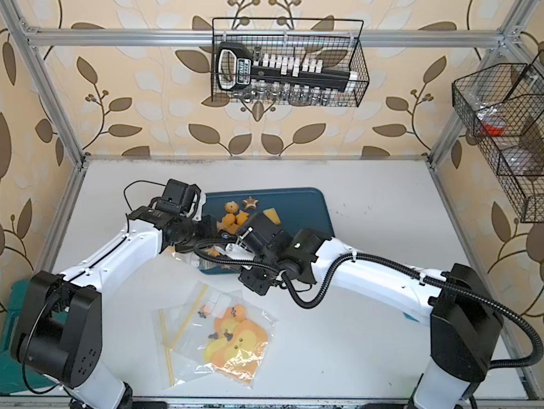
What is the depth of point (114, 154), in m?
1.27
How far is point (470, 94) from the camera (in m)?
0.86
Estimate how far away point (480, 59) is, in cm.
99.4
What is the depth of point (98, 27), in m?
0.94
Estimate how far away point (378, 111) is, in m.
1.13
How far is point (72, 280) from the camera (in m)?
0.48
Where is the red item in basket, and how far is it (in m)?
(486, 129), 0.824 m
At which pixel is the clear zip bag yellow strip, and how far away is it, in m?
(185, 327), 0.885 m
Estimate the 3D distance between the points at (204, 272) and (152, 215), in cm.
34.8
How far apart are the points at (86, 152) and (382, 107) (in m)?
0.96
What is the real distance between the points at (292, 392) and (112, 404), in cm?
37.3
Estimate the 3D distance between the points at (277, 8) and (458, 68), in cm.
52.8
